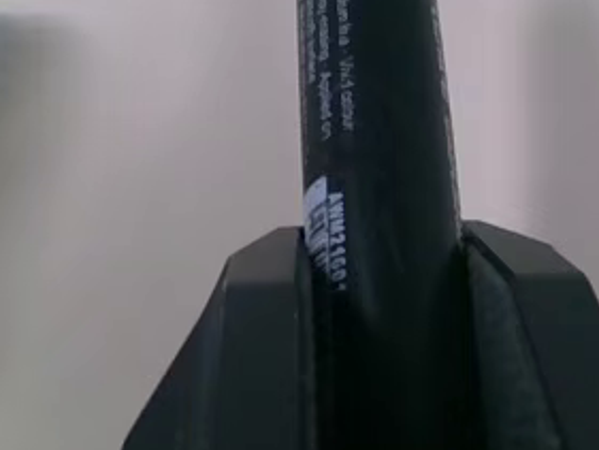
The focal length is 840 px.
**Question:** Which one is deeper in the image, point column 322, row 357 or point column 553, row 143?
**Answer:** Point column 553, row 143.

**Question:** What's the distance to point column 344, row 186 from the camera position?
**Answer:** 9.0 centimetres.

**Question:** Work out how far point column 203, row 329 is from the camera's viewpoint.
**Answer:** 7.4 centimetres.

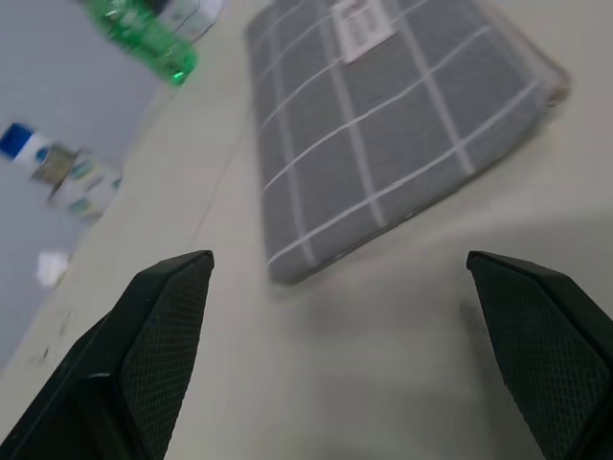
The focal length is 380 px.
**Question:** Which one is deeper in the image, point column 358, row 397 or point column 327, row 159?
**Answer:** Point column 327, row 159.

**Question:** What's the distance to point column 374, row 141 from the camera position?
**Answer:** 14.8 centimetres.

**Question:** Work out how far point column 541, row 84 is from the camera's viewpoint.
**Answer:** 11.2 centimetres.

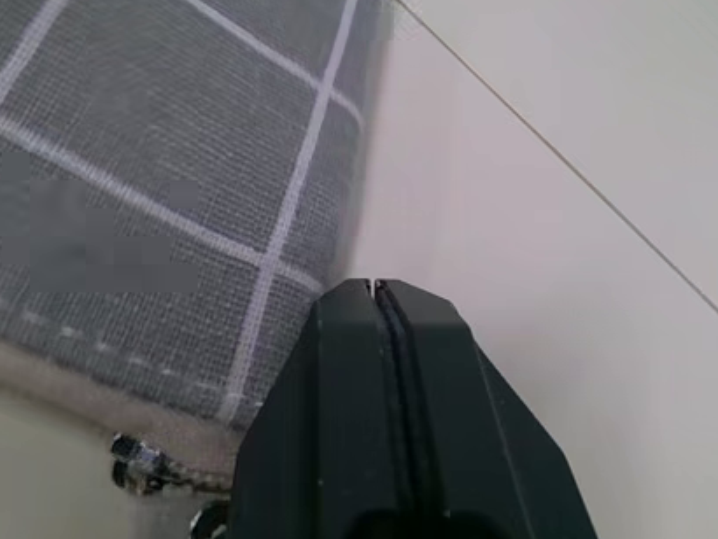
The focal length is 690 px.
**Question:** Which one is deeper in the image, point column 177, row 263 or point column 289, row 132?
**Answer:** Point column 289, row 132.

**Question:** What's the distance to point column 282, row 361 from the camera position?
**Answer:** 8.8 centimetres.

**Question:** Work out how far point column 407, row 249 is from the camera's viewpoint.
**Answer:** 13.2 centimetres.

